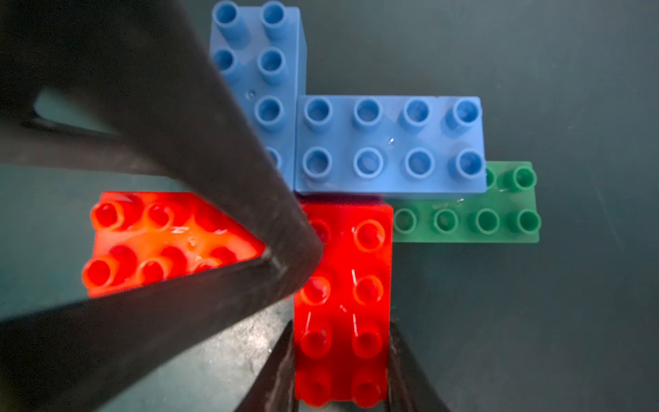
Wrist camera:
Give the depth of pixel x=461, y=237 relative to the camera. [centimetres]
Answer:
10.0 cm
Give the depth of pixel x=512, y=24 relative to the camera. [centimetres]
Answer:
13.3 cm
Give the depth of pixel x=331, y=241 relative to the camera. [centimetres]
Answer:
8.1 cm
